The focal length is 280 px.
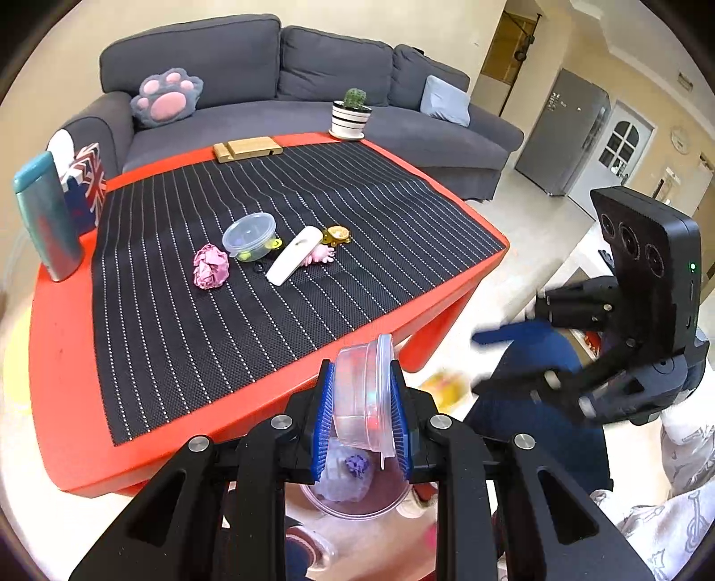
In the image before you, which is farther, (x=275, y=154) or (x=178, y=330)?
(x=275, y=154)

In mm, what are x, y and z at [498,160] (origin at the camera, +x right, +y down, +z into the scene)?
(881, -906, 1425)

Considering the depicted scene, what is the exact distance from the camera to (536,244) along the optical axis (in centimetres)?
156.5

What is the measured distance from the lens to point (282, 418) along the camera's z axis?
0.079 m

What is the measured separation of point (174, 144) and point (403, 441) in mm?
818

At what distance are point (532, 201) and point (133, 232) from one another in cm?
288.2

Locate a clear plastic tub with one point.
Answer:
(364, 393)

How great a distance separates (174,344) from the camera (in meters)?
0.196

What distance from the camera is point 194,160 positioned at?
1.318ft

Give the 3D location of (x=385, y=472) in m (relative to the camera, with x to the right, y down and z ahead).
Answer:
(0.054, 0.358, 0.502)

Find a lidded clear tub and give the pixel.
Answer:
[249,237]

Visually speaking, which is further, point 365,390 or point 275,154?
point 275,154

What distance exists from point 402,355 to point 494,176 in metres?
1.506

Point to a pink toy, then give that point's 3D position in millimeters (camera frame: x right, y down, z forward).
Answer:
(323,255), at (-39, -50, 287)

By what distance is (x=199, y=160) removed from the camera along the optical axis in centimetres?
40.4

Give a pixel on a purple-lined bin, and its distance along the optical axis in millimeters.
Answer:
(384, 505), 379 millimeters

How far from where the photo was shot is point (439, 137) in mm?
1062

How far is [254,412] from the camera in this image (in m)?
0.186

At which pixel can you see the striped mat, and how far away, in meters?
(224,313), 0.229 meters

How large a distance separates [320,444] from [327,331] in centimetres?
16.9

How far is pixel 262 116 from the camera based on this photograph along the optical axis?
731 millimetres

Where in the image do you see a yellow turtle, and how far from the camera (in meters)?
(338, 235), 0.322 meters

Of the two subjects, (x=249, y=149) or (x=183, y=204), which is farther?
(x=249, y=149)
